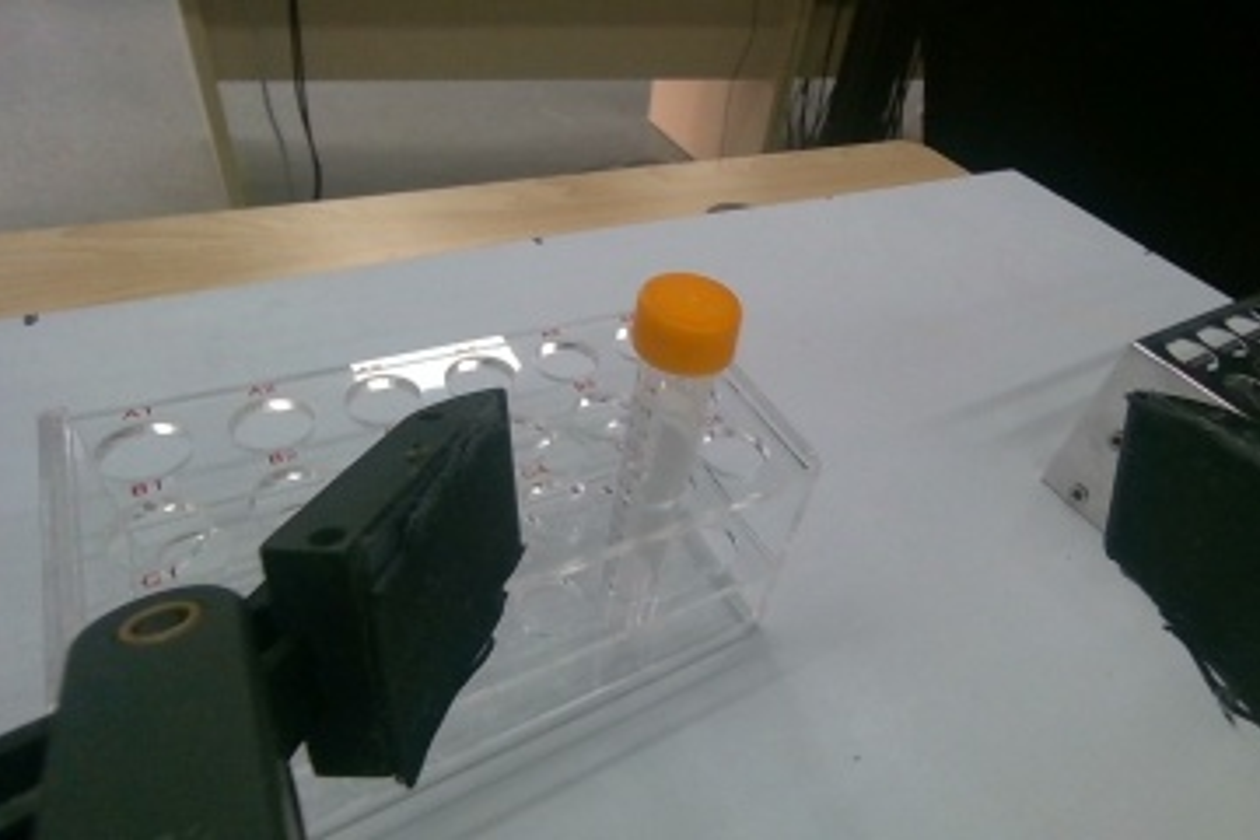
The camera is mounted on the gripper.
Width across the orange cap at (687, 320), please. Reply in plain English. The orange cap at (687, 320) has a width of 2.0 cm.
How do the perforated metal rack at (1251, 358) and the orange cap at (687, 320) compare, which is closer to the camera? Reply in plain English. Checking the perforated metal rack at (1251, 358) against the orange cap at (687, 320), the one with less depth is the orange cap.
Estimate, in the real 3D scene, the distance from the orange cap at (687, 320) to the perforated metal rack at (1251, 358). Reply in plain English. The vector from the orange cap at (687, 320) to the perforated metal rack at (1251, 358) has a length of 24.1 cm.
